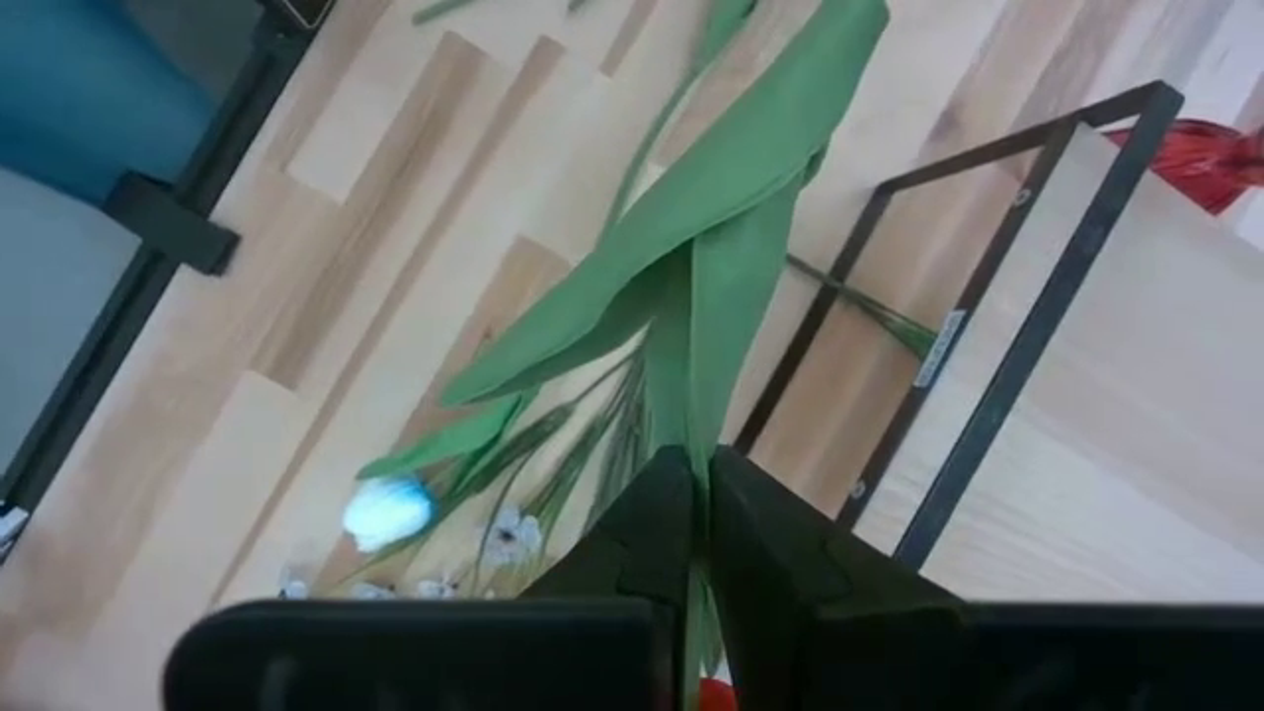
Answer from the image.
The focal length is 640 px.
Can you estimate how wide the pale blue-white tulip actually is?

4.5 centimeters

